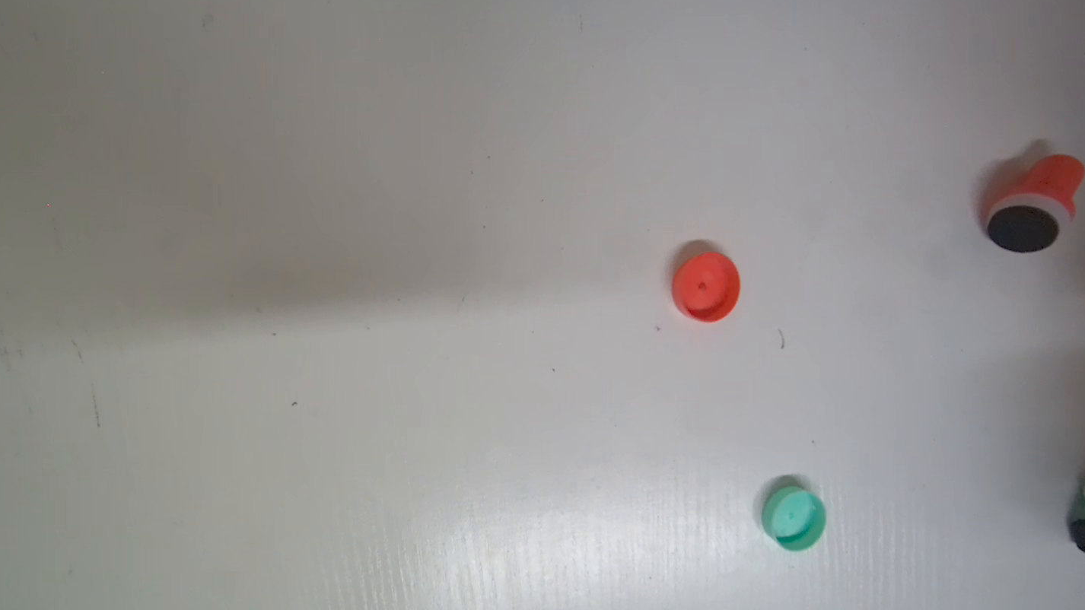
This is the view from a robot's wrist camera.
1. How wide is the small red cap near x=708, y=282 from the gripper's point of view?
About 2.7 centimetres.
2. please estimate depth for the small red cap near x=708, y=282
About 21.0 centimetres.
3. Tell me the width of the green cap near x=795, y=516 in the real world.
About 3.0 centimetres.
